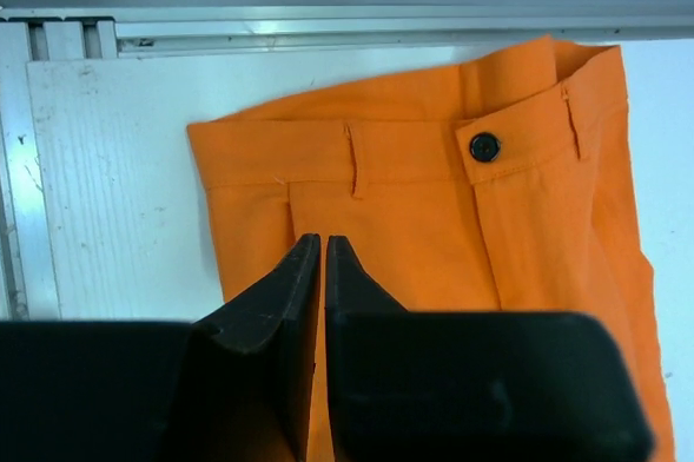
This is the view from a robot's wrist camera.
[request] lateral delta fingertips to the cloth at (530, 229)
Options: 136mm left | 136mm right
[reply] 136mm right
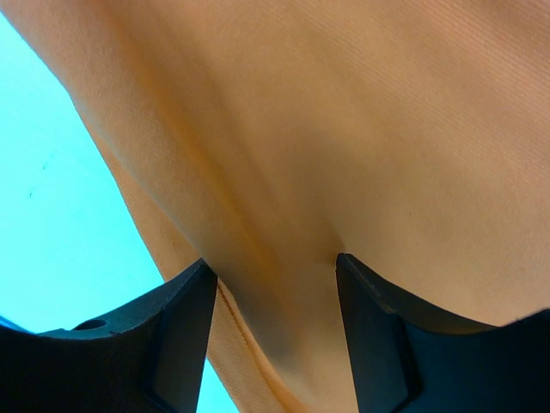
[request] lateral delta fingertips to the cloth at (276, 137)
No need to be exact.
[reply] 1mm right.
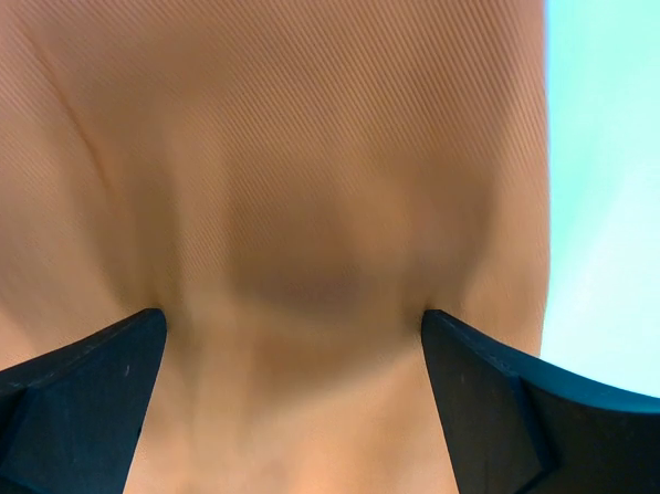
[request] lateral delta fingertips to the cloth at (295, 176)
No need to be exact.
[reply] 2mm right.
